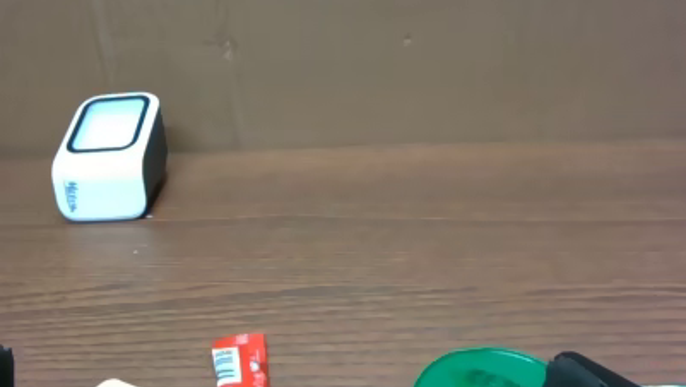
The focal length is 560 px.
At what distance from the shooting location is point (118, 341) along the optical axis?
14.30 inches

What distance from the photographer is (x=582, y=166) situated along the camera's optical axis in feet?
1.808

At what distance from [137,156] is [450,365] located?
366 mm

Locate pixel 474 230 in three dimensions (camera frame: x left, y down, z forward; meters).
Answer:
(-0.104, 0.029, 0.463)

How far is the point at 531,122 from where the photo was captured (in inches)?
24.04

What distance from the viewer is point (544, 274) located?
40.7 centimetres

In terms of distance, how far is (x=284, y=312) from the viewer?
0.384 metres

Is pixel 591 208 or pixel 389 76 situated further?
pixel 389 76

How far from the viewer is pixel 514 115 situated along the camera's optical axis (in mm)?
608

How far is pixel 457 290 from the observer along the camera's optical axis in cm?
39.8

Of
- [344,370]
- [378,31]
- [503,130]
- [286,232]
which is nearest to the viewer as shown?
[344,370]

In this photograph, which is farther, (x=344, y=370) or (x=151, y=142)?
(x=151, y=142)

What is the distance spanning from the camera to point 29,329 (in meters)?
0.377

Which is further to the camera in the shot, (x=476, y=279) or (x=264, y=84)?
(x=264, y=84)

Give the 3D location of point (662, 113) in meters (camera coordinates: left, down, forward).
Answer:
(-0.322, -0.081, 0.597)

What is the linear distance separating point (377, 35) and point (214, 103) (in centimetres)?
19.7

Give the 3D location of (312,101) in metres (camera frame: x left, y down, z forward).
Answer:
(0.035, -0.102, 0.615)

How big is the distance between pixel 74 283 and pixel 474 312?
0.991 feet

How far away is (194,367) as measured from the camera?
1.118ft

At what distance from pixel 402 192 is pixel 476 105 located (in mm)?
149

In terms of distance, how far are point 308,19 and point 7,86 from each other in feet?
1.245

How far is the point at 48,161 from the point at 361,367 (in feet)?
1.670

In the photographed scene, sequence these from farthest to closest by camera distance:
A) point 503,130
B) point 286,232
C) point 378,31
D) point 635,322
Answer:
point 503,130 → point 378,31 → point 286,232 → point 635,322
